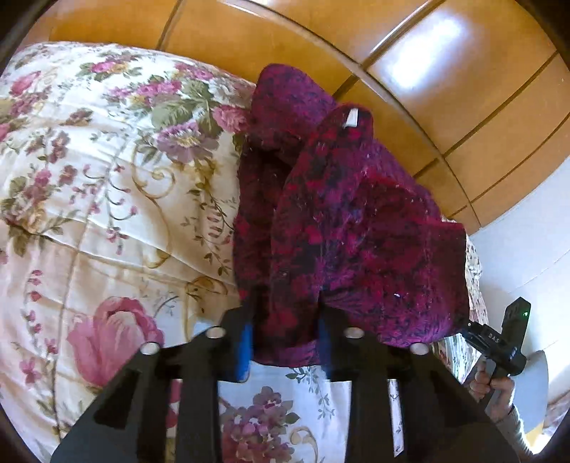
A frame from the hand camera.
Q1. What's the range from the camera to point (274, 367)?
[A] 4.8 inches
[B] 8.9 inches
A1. [A]

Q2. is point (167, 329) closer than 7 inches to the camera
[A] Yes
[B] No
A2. [A]

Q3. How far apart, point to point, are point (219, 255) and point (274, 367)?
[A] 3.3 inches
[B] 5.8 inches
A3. [A]

